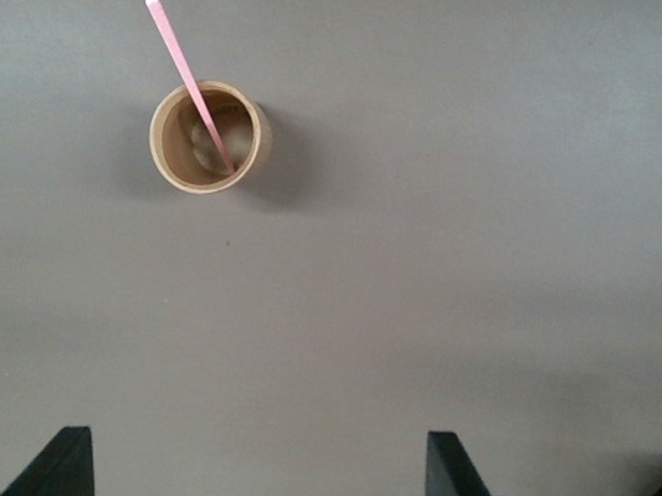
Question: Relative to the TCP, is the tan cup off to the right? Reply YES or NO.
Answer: NO

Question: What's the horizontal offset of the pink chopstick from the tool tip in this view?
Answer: left by 7.6cm

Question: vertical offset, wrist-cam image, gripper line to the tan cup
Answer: up by 9.2cm

